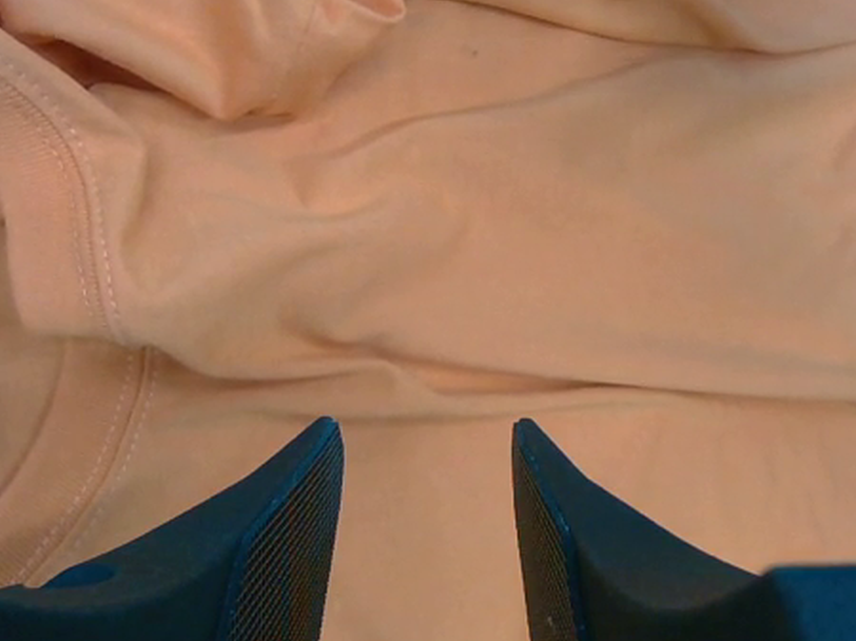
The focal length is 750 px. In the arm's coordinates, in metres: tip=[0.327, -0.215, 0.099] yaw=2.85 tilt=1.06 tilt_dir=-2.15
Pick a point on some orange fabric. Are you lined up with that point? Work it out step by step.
Orange fabric: at (425, 162)
Where the gripper would land if lowered straight down: (305, 425)
Error right in the picture ≈ 0.038 m
Error up in the picture ≈ 0.088 m
Picture right, in the arm's axes = (cos(yaw), sin(yaw)) = (cos(2.85), sin(2.85)) = (-0.958, 0.287)
Picture up, in the arm's axes = (-sin(yaw), cos(yaw)) = (-0.287, -0.958)
Move = error right · picture right + error up · picture up = 0.038 · (-0.958, 0.287) + 0.088 · (-0.287, -0.958) = (-0.062, -0.073) m
Target = tip + move = (0.327, -0.215) + (-0.062, -0.073) = (0.265, -0.288) m
Length of the move = √((-0.062)² + (-0.073)²) = 0.096 m
Lined up (within 0.02 m)? 0.096 ≥ 0.02, so no
